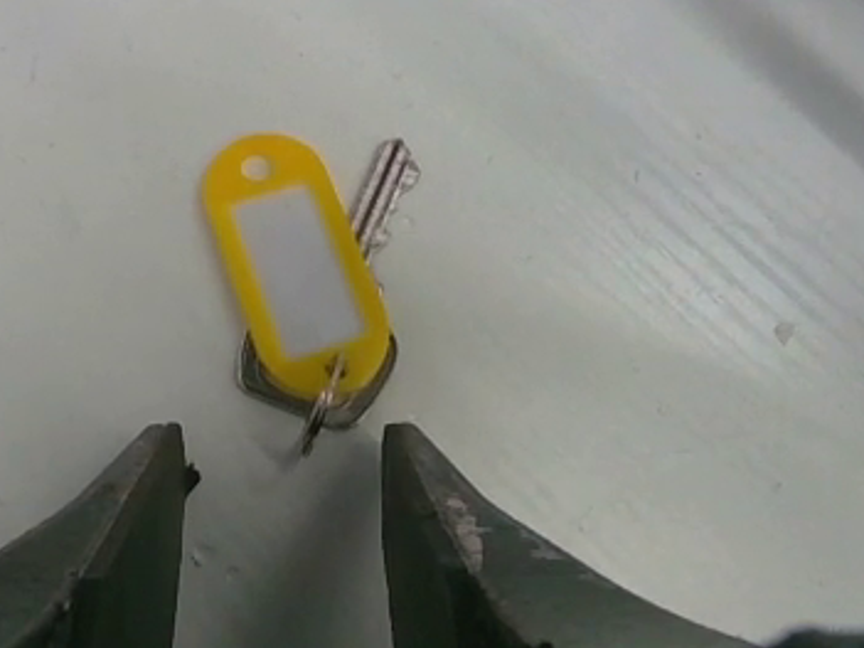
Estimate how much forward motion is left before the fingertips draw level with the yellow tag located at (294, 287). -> About 2.6 cm
